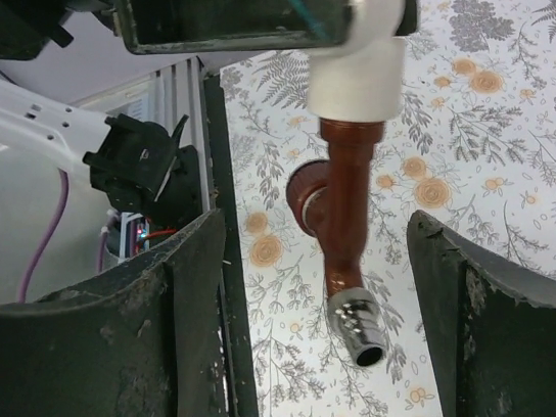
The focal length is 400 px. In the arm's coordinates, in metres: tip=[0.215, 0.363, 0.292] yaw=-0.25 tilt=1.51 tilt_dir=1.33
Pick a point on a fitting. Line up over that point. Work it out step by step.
Fitting: at (354, 310)
Going straight down, the gripper lands at: (333, 259)
Error right in the picture ≈ 0.007 m
Error up in the picture ≈ -0.021 m
Picture right, in the arm's axes = (cos(yaw), sin(yaw)) = (cos(-0.25), sin(-0.25)) = (0.969, -0.247)
Picture up, in the arm's axes = (-sin(yaw), cos(yaw)) = (0.247, 0.969)
Move = error right × picture right + error up × picture up = 0.007 × (0.969, -0.247) + (-0.021) × (0.247, 0.969) = (0.002, -0.022) m
Goal = tip + move = (0.215, 0.363) + (0.002, -0.022) = (0.217, 0.341) m
Length of the move = √(0.002² + (-0.022)²) = 0.022 m
Lined up to begin with (within 0.02 m)? 0.022 ≥ 0.02, so no
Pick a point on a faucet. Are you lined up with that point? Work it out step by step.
Faucet: at (356, 77)
Going straight down, the gripper lands at: (333, 259)
Error right in the picture ≈ 0.023 m
Error up in the picture ≈ 0.036 m
Picture right, in the arm's axes = (cos(yaw), sin(yaw)) = (cos(-0.25), sin(-0.25)) = (0.969, -0.247)
Picture up, in the arm's axes = (-sin(yaw), cos(yaw)) = (0.247, 0.969)
Move = error right × picture right + error up × picture up = 0.023 × (0.969, -0.247) + 0.036 × (0.247, 0.969) = (0.031, 0.029) m
Goal = tip + move = (0.215, 0.363) + (0.031, 0.029) = (0.246, 0.392) m
Length of the move = √(0.031² + 0.029²) = 0.042 m
Lined up (within 0.02 m)? 0.042 ≥ 0.02, so no
